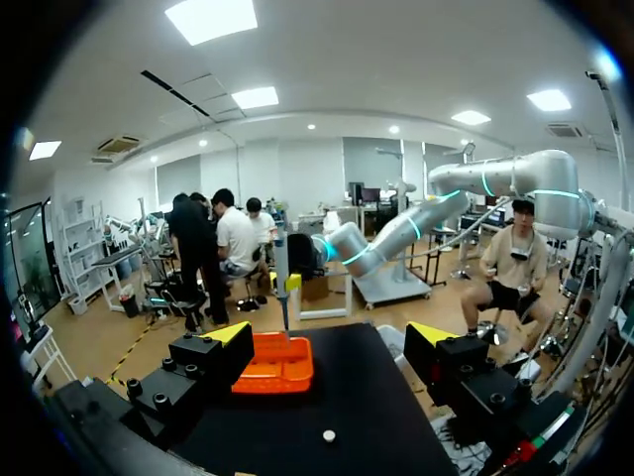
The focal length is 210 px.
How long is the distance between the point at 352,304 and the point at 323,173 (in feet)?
12.38

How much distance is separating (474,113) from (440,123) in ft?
3.46

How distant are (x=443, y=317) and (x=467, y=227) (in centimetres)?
157.6

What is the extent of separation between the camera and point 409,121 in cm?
328.7

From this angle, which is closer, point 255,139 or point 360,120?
point 360,120

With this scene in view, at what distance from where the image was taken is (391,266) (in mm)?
3202

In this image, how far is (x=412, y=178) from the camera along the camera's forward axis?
5.43 metres

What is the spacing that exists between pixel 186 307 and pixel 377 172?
5280 mm

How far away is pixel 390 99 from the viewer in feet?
8.55

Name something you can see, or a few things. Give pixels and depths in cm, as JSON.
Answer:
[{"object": "orange bin", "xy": [278, 364], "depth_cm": 51.4}]

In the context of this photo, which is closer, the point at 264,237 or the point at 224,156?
the point at 264,237

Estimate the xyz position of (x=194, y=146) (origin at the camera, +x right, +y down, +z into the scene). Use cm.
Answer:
(-294.2, -226.0, 360.4)

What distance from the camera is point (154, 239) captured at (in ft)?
7.17

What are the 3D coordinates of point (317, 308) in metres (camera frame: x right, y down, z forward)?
(-0.099, 0.649, 2.173)

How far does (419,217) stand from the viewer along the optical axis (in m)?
0.61

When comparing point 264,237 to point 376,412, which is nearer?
point 376,412

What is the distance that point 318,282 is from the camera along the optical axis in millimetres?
2308

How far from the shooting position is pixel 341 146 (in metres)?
4.89
